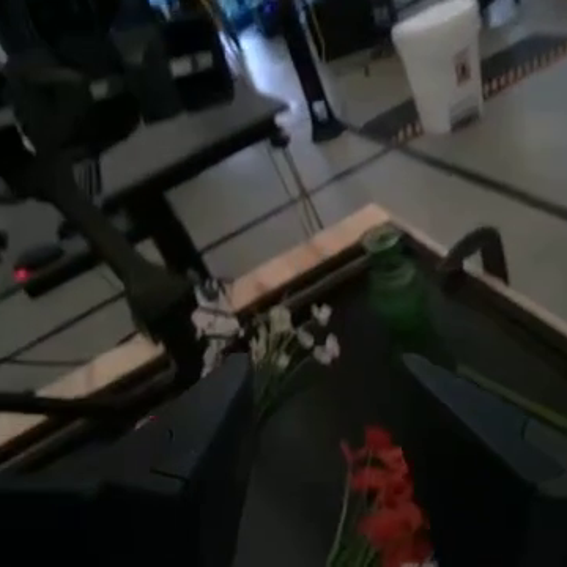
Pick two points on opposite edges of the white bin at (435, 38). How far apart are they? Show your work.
True size ~ 39.5 cm
Opposite edges: (408, 79), (478, 55)
Size in the image = sqrt((478 - 408)**2 + (79 - 55)**2) = 74 px
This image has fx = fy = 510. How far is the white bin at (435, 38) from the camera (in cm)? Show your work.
Depth = focal length * true size / size in the image = 510 * 39.5 / 74 = 272.2 cm
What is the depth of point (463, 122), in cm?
301.5
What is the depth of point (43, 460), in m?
0.716
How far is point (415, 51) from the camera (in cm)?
273.9
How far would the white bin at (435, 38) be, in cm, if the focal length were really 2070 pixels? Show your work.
Depth = focal length * true size / size in the image = 2070 * 39.5 / 74 = 1104.9 cm
